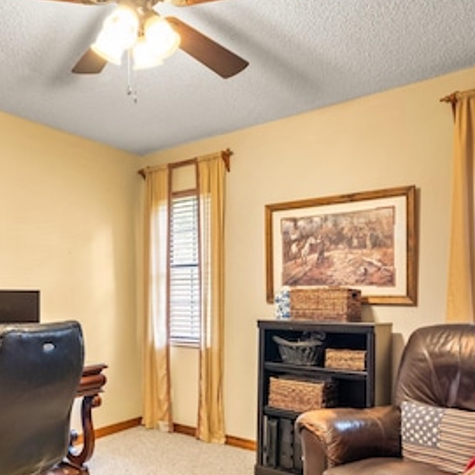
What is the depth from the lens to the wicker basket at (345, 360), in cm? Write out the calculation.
Opposite edges: (324, 358), (366, 361)
Physical span parallel to the image plane ≈ 27.9 cm
Span in pixels = √((366 - 324)² + (361 - 358)²) = 42 px
Focal length ≈ 480 px
Distance from the camera = focal length · physical span / span in pixels = 480 · 27.9 / 42 = 318.9 cm
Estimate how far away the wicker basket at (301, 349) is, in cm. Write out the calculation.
Opposite edges: (273, 340), (324, 341)
Physical span parallel to the image plane ≈ 35.6 cm
Span in pixels = √((324 - 273)² + (341 - 340)²) = 51 px
Distance from the camera = focal length · physical span / span in pixels = 480 · 35.6 / 51 = 335.1 cm
